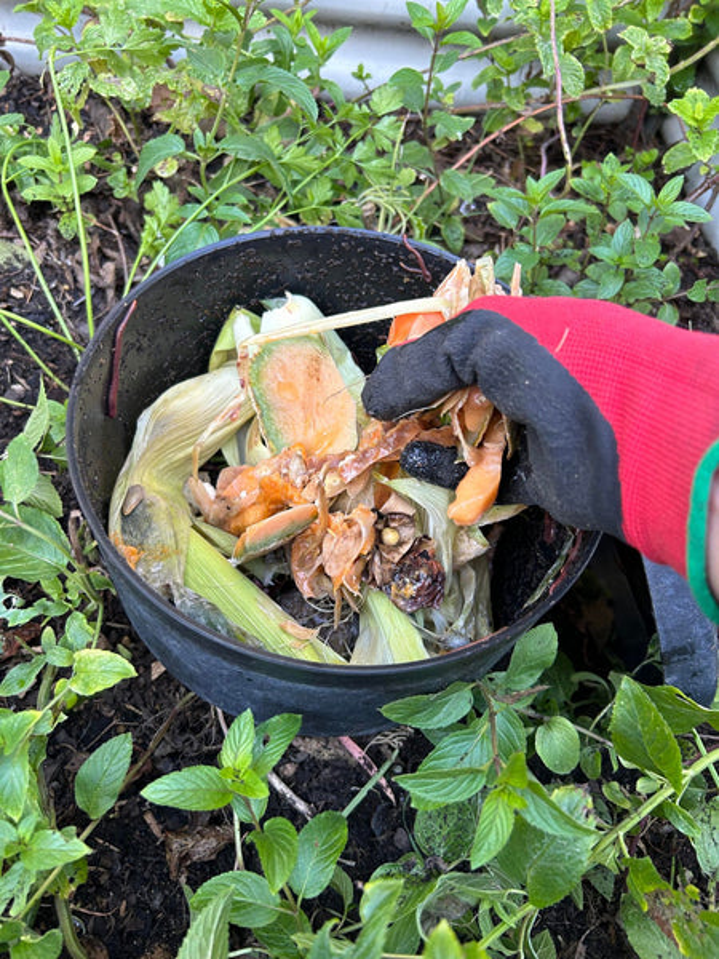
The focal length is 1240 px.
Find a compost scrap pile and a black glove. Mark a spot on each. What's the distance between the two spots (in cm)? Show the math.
Compost scrap pile: pixel (318, 491), depth ≈ 59.0 cm
Black glove: pixel (520, 393), depth ≈ 49.8 cm
Gap across the image ≈ 9.3 cm
Depth gap = 59.0 - 49.8 = 9.2 cm
Total distance = sqrt(gap across the image^2 + depth gap^2) = sqrt(9.3^2 + 9.2^2) = 13.1 cm
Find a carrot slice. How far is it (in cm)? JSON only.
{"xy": [480, 478], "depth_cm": 55.8}
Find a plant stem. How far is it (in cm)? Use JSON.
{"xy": [74, 194], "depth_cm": 65.7}
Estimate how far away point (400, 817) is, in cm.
62.2
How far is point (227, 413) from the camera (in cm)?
62.7
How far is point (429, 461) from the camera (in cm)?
57.3
